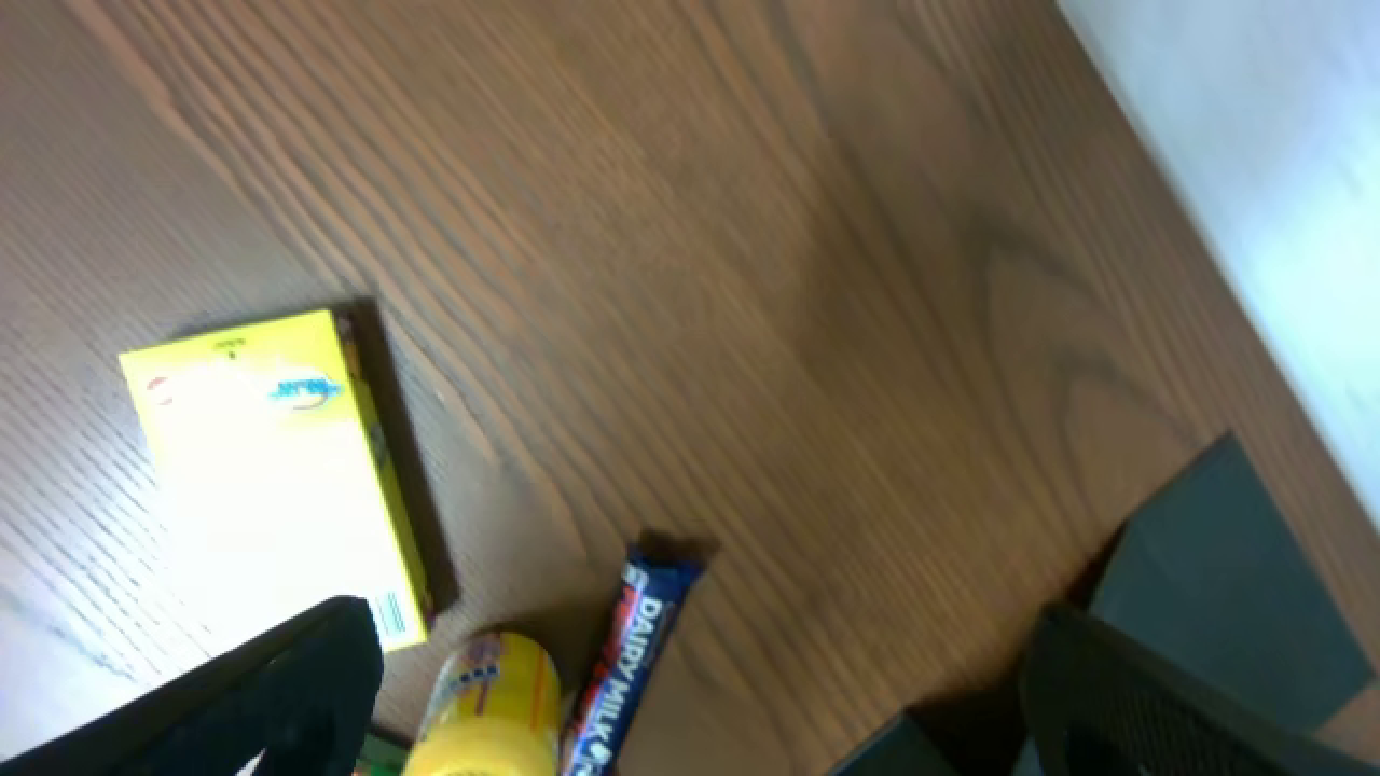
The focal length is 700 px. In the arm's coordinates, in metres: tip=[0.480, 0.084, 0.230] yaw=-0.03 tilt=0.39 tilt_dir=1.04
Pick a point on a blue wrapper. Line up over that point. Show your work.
Blue wrapper: at (658, 583)
Where the gripper would land: (594, 402)
Error right in the image ~ 0.028 m
Error up in the image ~ -0.082 m
Image right, in the arm's axes = (cos(yaw), sin(yaw)) = (cos(-0.03), sin(-0.03)) = (1.000, -0.030)
Image up, in the arm's axes = (-sin(yaw), cos(yaw)) = (0.030, 1.000)
Move = error right * image right + error up * image up = 0.028 * (1.000, -0.030) + (-0.082) * (0.030, 1.000) = (0.026, -0.083) m
Target = tip + move = (0.480, 0.084) + (0.026, -0.083) = (0.506, 0.001) m
Length of the move = sqrt(0.026**2 + (-0.083)**2) = 0.087 m
Lined up already (within 0.02 m)? 0.087 >= 0.02, so no
